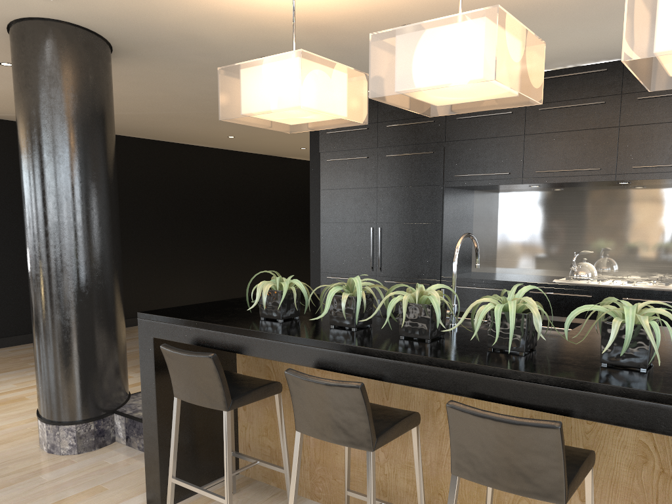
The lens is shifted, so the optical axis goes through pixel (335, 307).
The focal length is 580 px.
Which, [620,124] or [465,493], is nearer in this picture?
[465,493]

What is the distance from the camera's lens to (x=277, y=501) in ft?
10.5

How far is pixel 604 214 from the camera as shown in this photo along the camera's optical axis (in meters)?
5.12

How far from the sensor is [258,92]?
9.01ft

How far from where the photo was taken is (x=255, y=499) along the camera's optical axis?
3245 mm

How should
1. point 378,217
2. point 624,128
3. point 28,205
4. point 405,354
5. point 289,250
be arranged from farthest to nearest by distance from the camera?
point 289,250 > point 378,217 > point 624,128 > point 28,205 > point 405,354

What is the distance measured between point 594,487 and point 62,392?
3.19m

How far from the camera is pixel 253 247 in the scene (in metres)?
10.4

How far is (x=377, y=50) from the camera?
234cm

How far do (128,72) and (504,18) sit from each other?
3.60 metres

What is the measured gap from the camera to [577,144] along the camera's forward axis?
4548 millimetres

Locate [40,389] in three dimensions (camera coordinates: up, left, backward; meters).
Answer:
(-0.55, 1.97, -3.87)

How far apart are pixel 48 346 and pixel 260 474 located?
162 cm

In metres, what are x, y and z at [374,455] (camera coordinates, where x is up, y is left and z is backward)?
(-0.56, -0.15, -2.20)

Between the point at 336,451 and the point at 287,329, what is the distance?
35.0 inches

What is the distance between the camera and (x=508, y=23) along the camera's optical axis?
2129mm

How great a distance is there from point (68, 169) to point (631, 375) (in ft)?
11.0

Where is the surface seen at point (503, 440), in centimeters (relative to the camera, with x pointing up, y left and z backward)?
(-41, -52, -180)

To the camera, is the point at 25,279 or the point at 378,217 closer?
the point at 378,217

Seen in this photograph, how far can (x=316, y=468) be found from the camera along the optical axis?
318 centimetres

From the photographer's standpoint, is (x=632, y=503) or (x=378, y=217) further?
(x=378, y=217)

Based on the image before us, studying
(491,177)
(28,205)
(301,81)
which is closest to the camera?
(301,81)

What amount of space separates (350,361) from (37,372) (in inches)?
104
